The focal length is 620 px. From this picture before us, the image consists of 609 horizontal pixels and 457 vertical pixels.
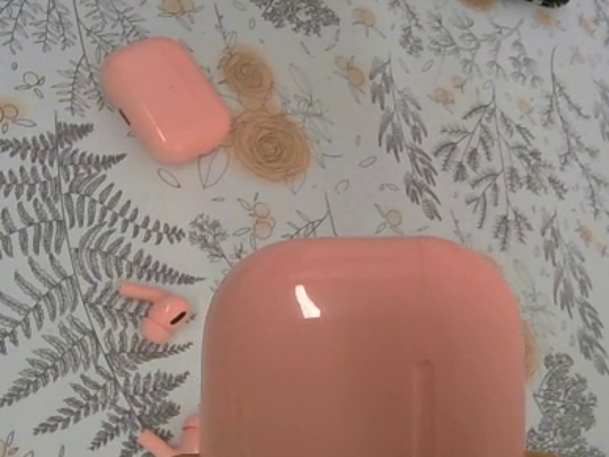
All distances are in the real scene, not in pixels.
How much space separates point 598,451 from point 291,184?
0.760ft

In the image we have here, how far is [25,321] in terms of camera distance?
0.25m

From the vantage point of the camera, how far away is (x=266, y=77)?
344 mm

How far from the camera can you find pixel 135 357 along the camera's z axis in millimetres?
263

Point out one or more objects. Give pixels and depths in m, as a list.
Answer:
- closed salmon-pink charging case (364, 391): 0.075 m

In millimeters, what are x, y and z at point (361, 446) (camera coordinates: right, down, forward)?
(7, 27, 74)

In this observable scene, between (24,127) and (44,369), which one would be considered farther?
(24,127)

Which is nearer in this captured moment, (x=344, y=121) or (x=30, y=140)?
(x=30, y=140)

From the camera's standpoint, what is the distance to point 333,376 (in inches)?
2.98

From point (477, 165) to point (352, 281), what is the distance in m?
0.32

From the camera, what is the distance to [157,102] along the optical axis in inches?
11.41

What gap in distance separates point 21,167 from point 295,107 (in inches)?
5.53

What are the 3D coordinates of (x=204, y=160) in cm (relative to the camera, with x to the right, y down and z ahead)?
(-4.8, -3.3, 31.1)

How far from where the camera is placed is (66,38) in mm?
308

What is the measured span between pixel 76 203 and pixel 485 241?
223 millimetres

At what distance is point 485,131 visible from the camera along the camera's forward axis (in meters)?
0.40

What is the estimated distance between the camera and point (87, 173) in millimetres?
286

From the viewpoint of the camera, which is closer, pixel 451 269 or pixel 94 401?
pixel 451 269
